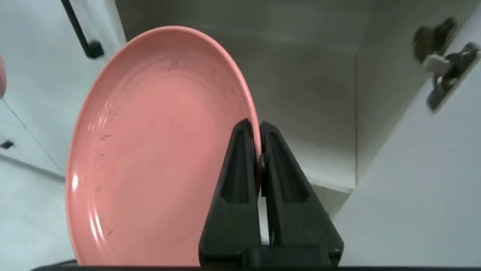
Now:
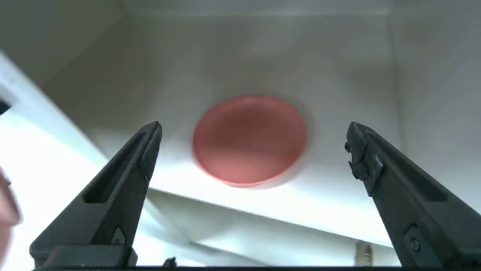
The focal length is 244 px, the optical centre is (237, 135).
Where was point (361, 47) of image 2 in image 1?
[336, 70]
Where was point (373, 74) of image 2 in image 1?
[343, 87]
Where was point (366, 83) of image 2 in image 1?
[337, 92]
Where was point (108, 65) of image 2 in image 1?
hidden
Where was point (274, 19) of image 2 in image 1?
[275, 41]
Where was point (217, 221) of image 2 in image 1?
hidden
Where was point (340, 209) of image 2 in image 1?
[314, 162]
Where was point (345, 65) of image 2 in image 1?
[324, 79]
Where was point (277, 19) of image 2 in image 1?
[278, 42]
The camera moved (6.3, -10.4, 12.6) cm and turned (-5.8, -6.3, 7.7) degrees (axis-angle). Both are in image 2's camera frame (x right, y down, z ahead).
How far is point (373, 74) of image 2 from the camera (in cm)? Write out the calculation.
Match in image 1: (343, 87)
Lens distortion: small
Corrected for the turn = (343, 87) rotated by (5.8, 6.3, -7.7) degrees = (370, 40)
Shift in y = 40 − 74 = -34 px
Pixels from centre = 40 − 135 = -95 px
Depth = (focal length × move down − pixels from centre × move ahead) ÷ shift = (244 × (-10.4) − (-95) × 12.6) ÷ (-34) = (-2537.6 − (-1197)) ÷ (-34) = -1340.6 ÷ (-34) = 39.4 cm
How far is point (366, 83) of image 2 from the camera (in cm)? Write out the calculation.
Match in image 1: (337, 92)
Lens distortion: small
Corrected for the turn = (337, 92) rotated by (5.8, 6.3, -7.7) degrees = (364, 47)
Shift in y = 47 − 83 = -36 px
Pixels from centre = 47 − 135 = -88 px
Depth = (focal length × move down − pixels from centre × move ahead) ÷ shift = (244 × (-10.4) − (-88) × 12.6) ÷ (-36) = (-2537.6 − (-1108.8)) ÷ (-36) = -1428.8 ÷ (-36) = 39.7 cm
